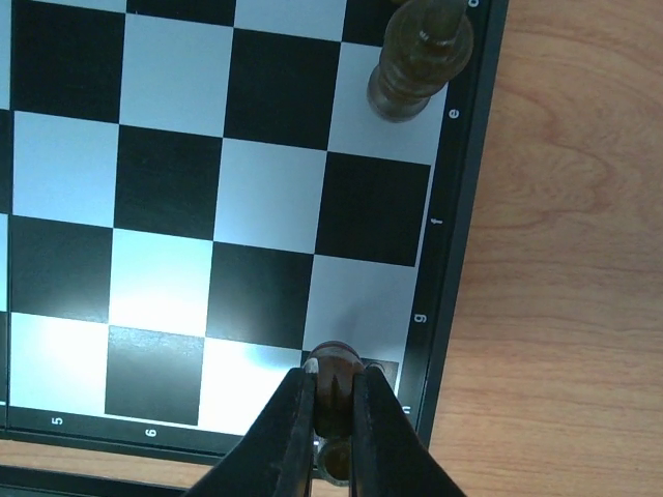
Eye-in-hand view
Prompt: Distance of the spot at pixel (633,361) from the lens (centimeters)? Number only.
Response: 14.9

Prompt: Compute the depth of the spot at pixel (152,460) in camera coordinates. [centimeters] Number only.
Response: 15.4

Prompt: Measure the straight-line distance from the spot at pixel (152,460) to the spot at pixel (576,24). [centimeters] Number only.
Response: 21.6

